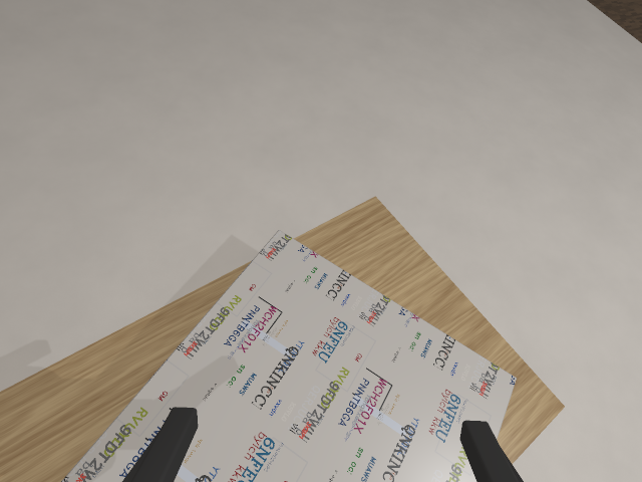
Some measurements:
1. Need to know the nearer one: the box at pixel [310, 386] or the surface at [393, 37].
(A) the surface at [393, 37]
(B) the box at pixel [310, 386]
B
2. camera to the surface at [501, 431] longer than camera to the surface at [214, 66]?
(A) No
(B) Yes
A
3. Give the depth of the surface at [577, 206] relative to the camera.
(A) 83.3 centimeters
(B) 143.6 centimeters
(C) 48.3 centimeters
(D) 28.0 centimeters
C
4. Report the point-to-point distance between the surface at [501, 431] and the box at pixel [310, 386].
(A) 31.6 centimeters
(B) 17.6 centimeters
B
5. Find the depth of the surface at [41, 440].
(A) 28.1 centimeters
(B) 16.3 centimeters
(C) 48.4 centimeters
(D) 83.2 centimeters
A
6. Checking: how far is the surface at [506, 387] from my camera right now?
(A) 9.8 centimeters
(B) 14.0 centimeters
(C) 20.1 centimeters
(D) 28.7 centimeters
D
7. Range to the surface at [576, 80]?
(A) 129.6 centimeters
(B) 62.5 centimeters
B
